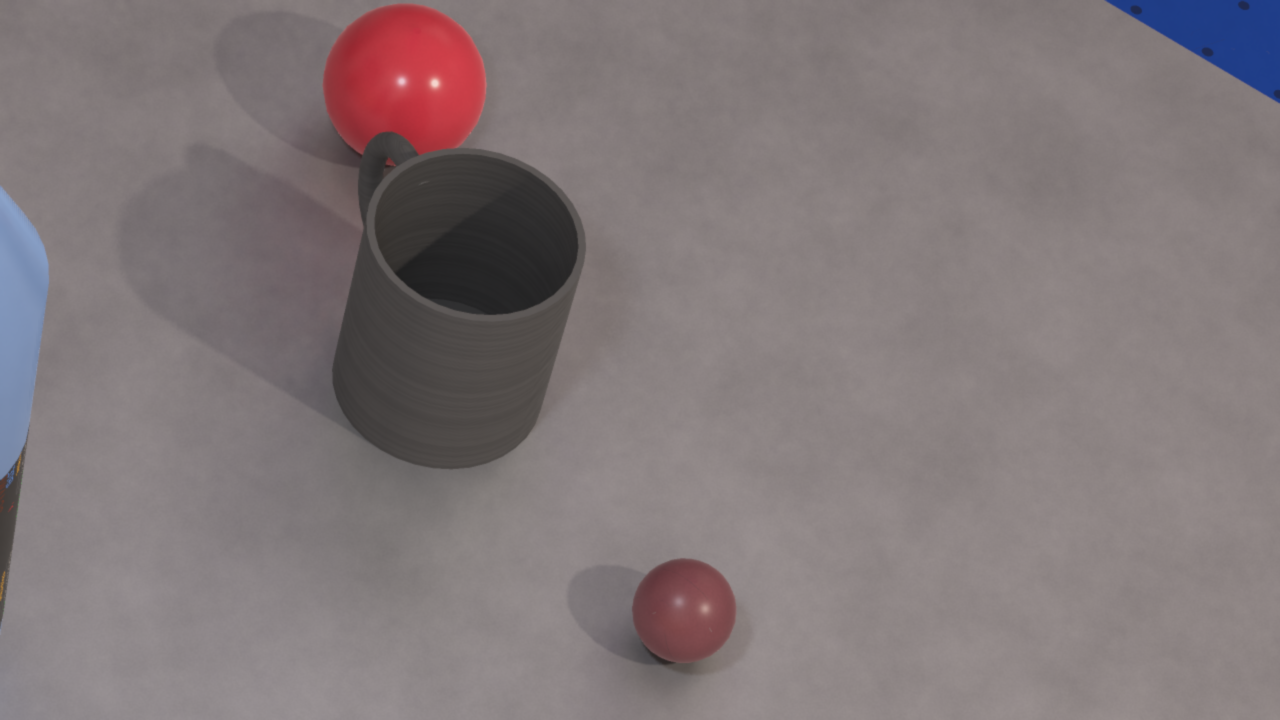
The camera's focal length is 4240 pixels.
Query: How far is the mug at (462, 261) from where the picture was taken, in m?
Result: About 1.69 meters
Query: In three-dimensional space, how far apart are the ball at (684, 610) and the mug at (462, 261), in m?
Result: About 0.18 meters
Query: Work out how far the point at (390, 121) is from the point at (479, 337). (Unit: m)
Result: About 0.15 meters
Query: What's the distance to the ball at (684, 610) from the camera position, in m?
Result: About 1.60 meters
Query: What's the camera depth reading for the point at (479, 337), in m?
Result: About 1.59 meters
